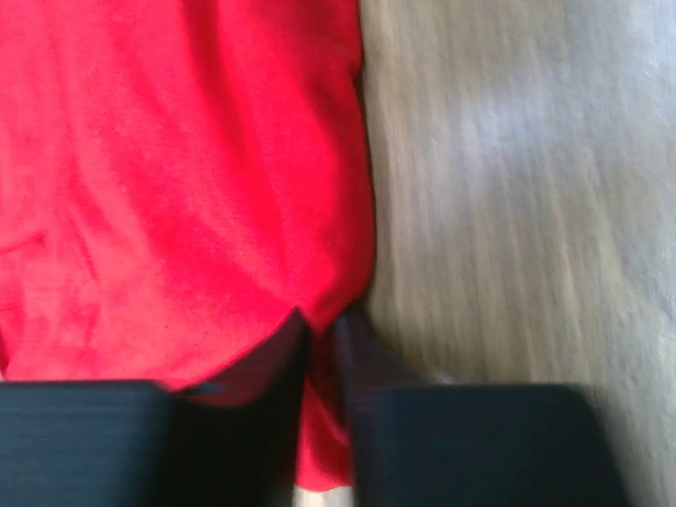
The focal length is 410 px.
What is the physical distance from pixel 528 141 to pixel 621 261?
0.039m

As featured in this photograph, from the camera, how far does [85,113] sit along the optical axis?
18.7 centimetres

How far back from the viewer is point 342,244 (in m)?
0.127

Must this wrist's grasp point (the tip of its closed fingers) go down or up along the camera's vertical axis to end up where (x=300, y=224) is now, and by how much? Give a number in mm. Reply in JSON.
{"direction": "up", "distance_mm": 29}

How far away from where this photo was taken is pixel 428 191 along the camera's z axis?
129 mm

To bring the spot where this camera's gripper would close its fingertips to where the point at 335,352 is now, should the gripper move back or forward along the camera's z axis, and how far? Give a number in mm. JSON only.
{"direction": "back", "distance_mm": 20}

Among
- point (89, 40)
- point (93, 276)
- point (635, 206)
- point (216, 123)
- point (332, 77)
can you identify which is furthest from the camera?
point (93, 276)

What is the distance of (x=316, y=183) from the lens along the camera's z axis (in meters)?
0.126

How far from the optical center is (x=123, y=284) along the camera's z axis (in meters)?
0.188

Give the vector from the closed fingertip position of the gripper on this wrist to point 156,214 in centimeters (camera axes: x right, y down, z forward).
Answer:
(-7.0, -3.7, 2.2)

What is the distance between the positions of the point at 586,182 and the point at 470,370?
0.065m

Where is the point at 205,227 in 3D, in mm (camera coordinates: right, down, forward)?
(-53, -12, 161)

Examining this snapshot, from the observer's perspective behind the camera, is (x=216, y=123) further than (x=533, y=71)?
Yes

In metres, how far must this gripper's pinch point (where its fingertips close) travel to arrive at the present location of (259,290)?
0.024

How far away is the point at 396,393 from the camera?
0.034m

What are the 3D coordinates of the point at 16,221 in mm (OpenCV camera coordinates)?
(-197, -23, 248)

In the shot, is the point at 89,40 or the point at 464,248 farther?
the point at 89,40

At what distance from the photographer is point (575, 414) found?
0.105 feet

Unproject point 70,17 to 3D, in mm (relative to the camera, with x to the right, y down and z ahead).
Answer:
(-123, -109, 186)

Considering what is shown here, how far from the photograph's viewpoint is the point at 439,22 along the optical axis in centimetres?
11.8

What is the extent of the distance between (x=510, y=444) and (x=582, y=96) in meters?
0.102

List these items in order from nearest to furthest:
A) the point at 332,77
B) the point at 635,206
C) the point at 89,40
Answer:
the point at 635,206, the point at 332,77, the point at 89,40

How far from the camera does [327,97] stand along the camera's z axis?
0.408 ft

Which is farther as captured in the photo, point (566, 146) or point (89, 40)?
point (89, 40)

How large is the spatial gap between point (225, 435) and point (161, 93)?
15.4 cm

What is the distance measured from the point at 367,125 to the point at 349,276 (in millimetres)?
50

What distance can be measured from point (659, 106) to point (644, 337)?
0.056m
